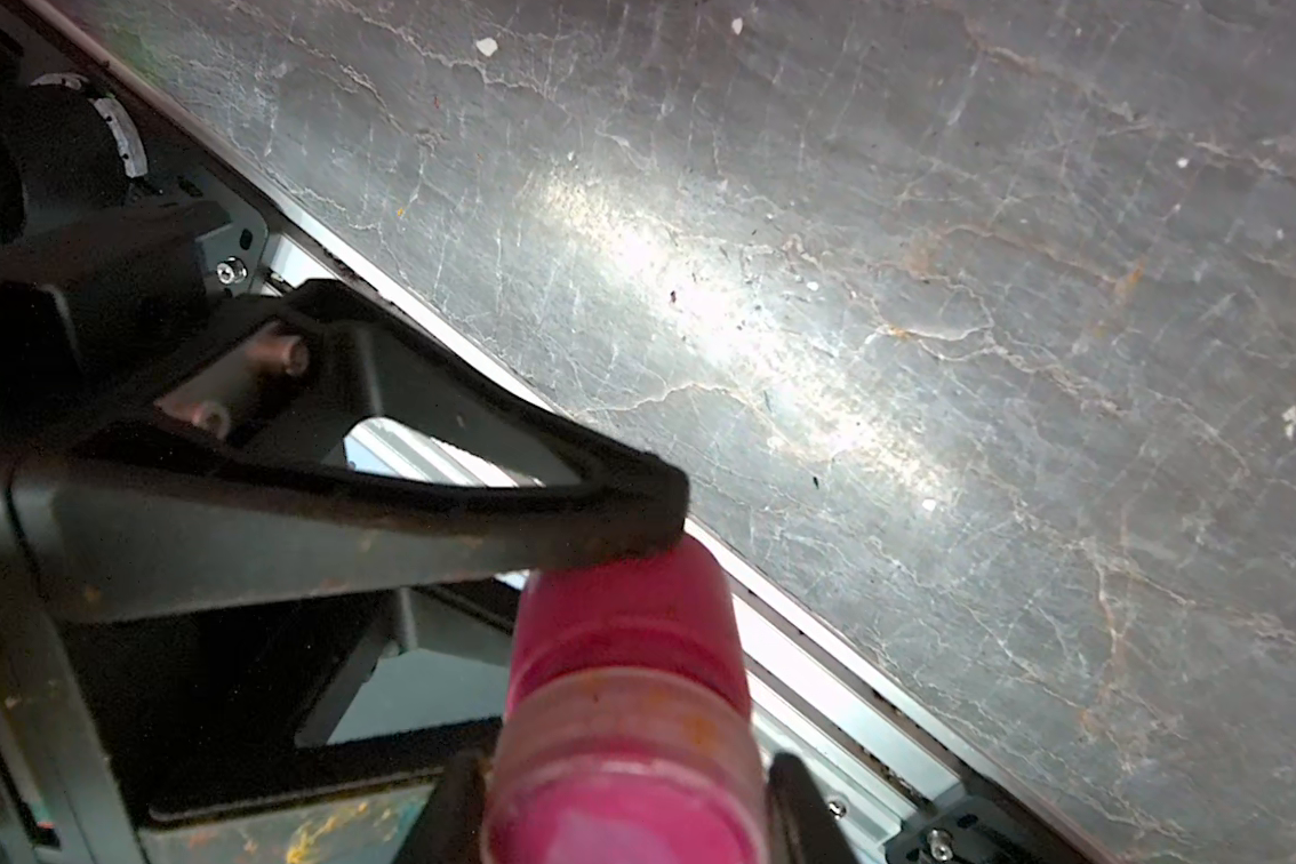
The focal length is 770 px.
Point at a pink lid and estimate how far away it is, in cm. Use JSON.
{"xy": [628, 804], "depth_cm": 8.3}
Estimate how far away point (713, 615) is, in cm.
10.3
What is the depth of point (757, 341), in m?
0.322
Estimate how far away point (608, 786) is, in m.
0.083
